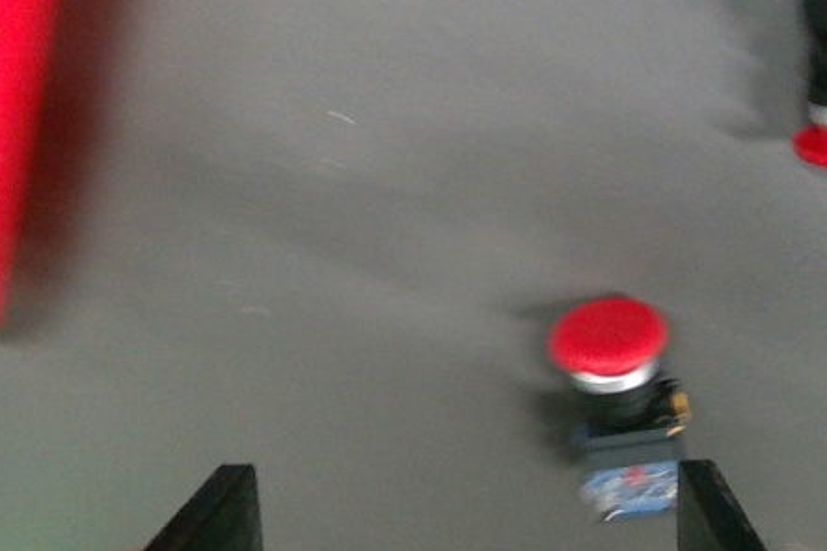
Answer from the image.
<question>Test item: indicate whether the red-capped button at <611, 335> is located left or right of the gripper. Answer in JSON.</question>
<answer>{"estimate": "right"}</answer>
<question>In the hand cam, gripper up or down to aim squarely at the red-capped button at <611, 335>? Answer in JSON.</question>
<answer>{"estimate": "up"}</answer>
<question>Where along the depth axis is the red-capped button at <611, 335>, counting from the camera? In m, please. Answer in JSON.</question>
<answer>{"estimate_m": 0.244}</answer>
